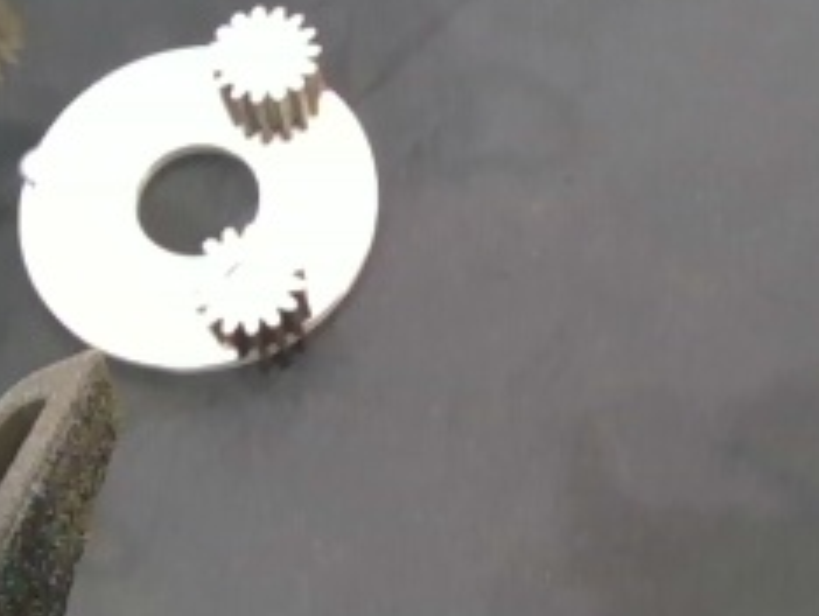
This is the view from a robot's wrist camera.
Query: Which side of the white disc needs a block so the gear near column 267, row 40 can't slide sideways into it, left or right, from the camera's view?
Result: Right.
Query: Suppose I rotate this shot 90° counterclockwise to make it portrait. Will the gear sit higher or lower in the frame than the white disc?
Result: Higher.
